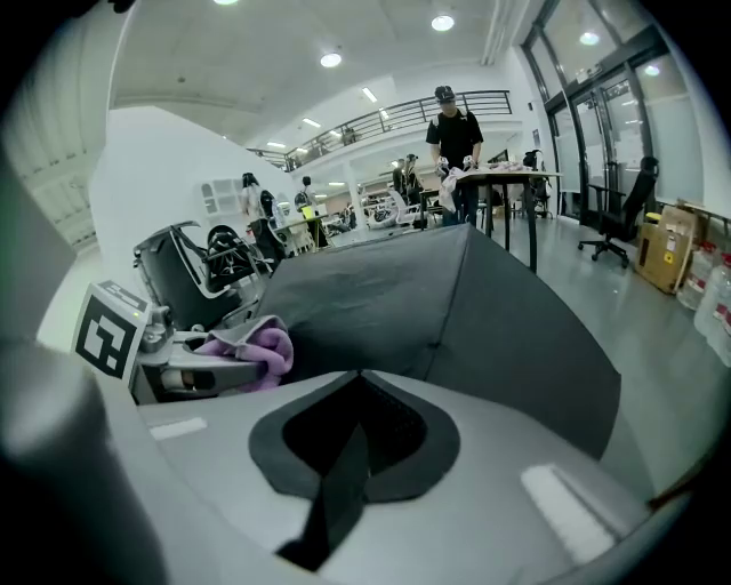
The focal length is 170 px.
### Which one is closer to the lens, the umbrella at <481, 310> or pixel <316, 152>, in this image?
The umbrella at <481, 310>

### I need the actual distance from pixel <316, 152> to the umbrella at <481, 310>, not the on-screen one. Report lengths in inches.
280.1 in

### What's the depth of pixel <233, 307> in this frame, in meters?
1.678 m

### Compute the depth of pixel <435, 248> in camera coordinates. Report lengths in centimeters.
21.7 cm

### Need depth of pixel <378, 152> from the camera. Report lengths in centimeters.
459.7 cm

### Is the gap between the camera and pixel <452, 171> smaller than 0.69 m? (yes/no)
No

